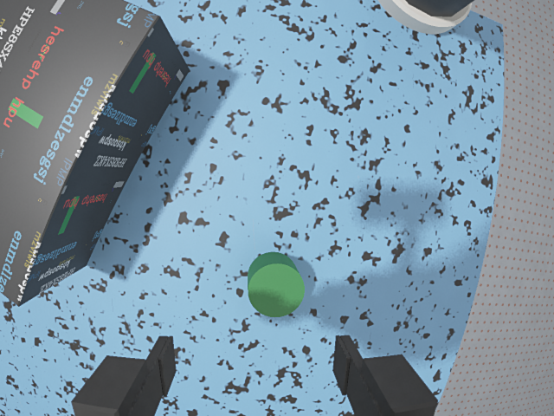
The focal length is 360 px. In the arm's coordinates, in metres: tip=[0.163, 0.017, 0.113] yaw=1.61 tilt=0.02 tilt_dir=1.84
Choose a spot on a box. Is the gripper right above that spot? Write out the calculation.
Box: at (34, 132)
Where the gripper would land: (251, 291)
Error right in the picture ≈ -0.108 m
Error up in the picture ≈ 0.098 m
Picture right, in the arm's axes = (cos(yaw), sin(yaw)) = (cos(1.61), sin(1.61)) = (-0.039, 0.999)
Picture up, in the arm's axes = (-sin(yaw), cos(yaw)) = (-0.999, -0.039)
Move = error right × picture right + error up × picture up = -0.108 × (-0.039, 0.999) + 0.098 × (-0.999, -0.039) = (-0.094, -0.112) m
Target = tip + move = (0.163, 0.017) + (-0.094, -0.112) = (0.069, -0.095) m
Length of the move = √((-0.094)² + (-0.112)²) = 0.146 m
Lined up (within 0.02 m)? 0.146 ≥ 0.02, so no
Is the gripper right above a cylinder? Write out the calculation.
Cylinder: at (274, 285)
Where the gripper would land: (251, 291)
Error right in the picture ≈ 0.015 m
Error up in the picture ≈ 0.003 m
Picture right, in the arm's axes = (cos(yaw), sin(yaw)) = (cos(1.61), sin(1.61)) = (-0.039, 0.999)
Picture up, in the arm's axes = (-sin(yaw), cos(yaw)) = (-0.999, -0.039)
Move = error right × picture right + error up × picture up = 0.015 × (-0.039, 0.999) + 0.003 × (-0.999, -0.039) = (-0.004, 0.015) m
Target = tip + move = (0.163, 0.017) + (-0.004, 0.015) = (0.159, 0.032) m
Length of the move = √((-0.004)² + 0.015²) = 0.016 m
Lined up (within 0.02 m)? 0.016 < 0.02, so yes
